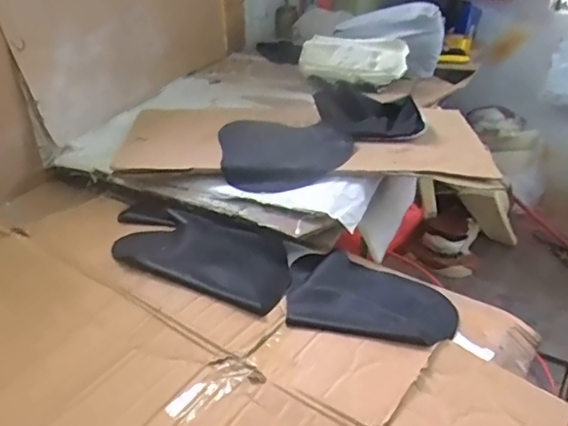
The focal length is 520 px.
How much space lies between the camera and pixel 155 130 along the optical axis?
48.58 inches

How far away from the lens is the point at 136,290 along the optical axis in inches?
34.79

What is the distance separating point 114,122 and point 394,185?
78.5 cm

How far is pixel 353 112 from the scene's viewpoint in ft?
4.101

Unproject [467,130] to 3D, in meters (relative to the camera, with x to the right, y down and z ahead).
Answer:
(0.454, -0.204, 1.278)

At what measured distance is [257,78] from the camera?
1665mm

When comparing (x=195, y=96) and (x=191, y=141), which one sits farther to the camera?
(x=195, y=96)

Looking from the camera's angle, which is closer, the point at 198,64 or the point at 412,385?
the point at 412,385

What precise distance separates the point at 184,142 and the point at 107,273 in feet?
1.362

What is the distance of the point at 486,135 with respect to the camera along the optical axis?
2117 mm

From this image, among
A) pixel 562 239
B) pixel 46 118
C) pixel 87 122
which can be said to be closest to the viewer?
pixel 46 118

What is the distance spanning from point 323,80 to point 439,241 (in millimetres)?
769

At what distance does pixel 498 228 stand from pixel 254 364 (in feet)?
4.937

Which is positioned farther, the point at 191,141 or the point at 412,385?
the point at 191,141

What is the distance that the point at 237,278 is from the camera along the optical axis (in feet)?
3.073

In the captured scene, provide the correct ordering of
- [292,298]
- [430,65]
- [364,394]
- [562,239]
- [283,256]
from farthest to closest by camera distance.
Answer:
1. [562,239]
2. [430,65]
3. [283,256]
4. [292,298]
5. [364,394]

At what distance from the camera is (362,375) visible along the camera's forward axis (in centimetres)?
73.8

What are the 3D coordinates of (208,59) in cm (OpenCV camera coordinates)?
(-24.9, -50.4, 169.2)

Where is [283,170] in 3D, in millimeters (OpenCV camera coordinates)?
(-1, -99, 1198)

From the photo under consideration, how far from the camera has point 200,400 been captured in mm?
720

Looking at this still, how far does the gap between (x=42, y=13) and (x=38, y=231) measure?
0.541 meters

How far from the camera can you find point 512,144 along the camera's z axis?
2211 millimetres

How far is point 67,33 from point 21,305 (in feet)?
2.459
